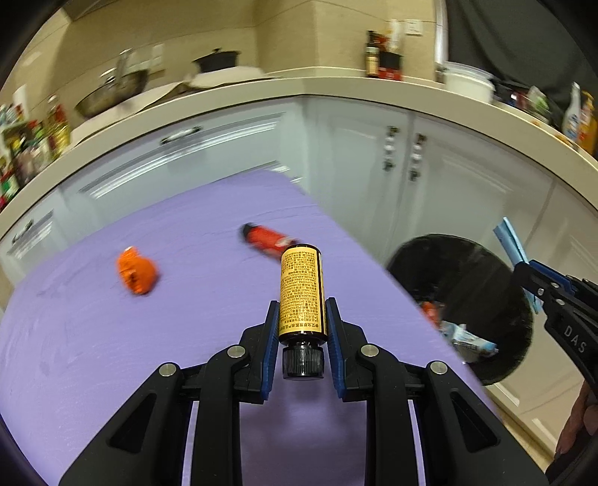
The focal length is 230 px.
- From this vantage point, how far off is the spot at (314, 105)?
Options: 64 cm | 32 cm
- 64 cm
- From this vantage point, how far off is the spot at (301, 310)?
Options: 10 cm | 6 cm
- 10 cm
- From this vantage point, how far off is the spot at (200, 328)?
Options: 10 cm | 32 cm | 58 cm | 18 cm
- 18 cm
- From this vantage point, how far off is the spot at (391, 323)?
Options: 10 cm | 17 cm | 50 cm | 29 cm
- 17 cm
- From this vantage point, how far off is the spot at (307, 258)?
Options: 58 cm | 12 cm | 27 cm
- 12 cm
